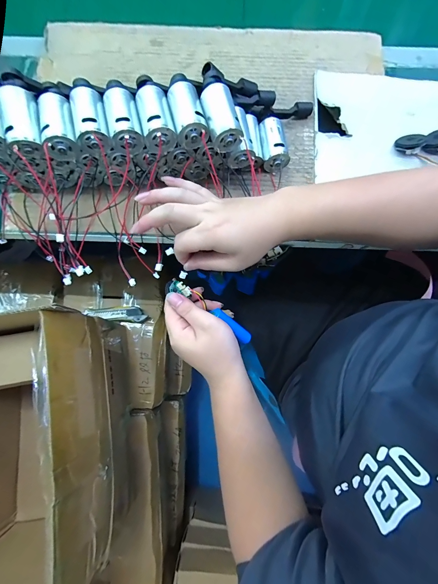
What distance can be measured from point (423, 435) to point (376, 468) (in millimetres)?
43

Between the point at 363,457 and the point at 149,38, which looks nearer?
the point at 363,457

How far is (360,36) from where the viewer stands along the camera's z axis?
41.7cm

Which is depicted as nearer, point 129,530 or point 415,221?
point 415,221

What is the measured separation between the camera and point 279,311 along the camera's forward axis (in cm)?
48.0

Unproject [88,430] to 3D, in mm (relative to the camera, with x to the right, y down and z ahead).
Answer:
(-178, 188, 356)

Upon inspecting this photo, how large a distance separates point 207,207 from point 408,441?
0.883ft

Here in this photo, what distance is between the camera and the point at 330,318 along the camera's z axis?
469 millimetres

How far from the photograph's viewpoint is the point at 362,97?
407 millimetres

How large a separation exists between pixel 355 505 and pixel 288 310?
311mm

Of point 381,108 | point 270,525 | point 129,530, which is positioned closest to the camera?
point 270,525

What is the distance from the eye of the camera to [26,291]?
0.59 meters

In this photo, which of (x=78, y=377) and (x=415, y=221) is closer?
(x=415, y=221)

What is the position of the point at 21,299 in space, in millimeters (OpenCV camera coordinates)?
(-440, 18, 585)

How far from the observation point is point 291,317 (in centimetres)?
47.7

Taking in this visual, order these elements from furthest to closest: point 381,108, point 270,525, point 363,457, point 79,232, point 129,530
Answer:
point 129,530
point 381,108
point 79,232
point 270,525
point 363,457

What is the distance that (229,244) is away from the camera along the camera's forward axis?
273mm

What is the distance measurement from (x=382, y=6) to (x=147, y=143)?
0.78 metres

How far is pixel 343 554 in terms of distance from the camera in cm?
17.2

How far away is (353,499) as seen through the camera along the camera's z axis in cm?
19.7

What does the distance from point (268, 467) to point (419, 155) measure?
46.8 centimetres

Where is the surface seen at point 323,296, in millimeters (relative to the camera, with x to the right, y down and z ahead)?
(185, 7, 466)

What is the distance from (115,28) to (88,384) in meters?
0.55
